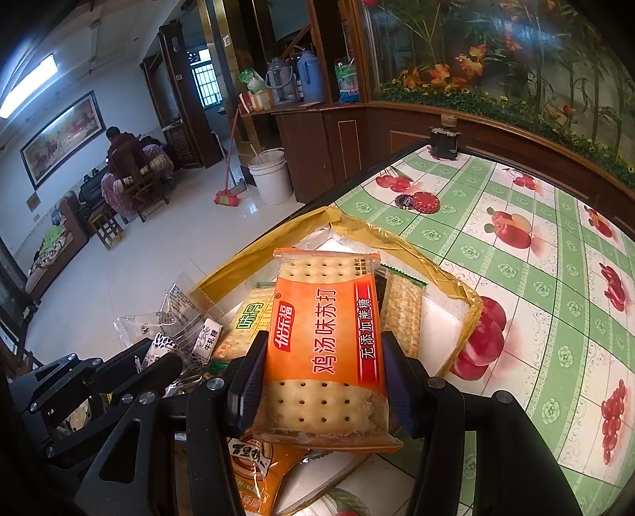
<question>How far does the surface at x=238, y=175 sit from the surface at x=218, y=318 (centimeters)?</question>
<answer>245.1 cm</answer>
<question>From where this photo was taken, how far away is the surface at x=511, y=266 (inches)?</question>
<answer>8.5 in</answer>
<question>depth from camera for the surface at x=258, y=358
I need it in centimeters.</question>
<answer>9.4 cm</answer>
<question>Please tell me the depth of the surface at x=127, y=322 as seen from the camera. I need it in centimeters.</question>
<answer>15.6 cm</answer>
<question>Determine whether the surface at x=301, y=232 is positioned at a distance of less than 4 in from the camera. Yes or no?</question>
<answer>no</answer>
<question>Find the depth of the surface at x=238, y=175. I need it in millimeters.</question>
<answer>2267 mm</answer>
